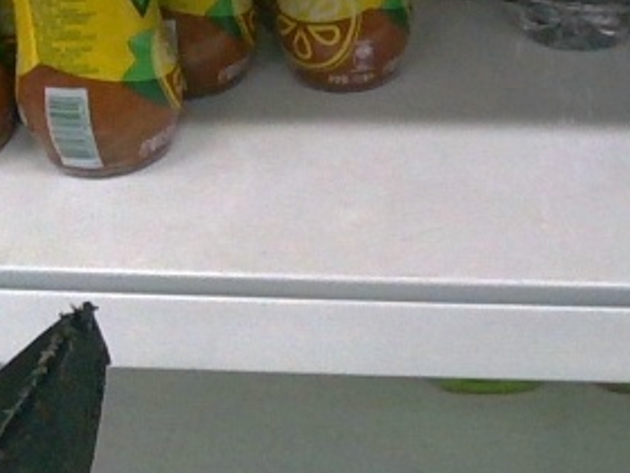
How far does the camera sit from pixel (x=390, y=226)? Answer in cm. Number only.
35.0

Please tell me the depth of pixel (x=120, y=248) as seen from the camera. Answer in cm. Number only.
34.6

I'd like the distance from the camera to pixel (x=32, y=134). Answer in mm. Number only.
414

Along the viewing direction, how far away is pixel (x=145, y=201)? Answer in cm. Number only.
36.9

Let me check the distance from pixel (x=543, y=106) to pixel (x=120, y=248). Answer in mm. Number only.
205

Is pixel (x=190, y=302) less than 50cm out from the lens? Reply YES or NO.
YES.

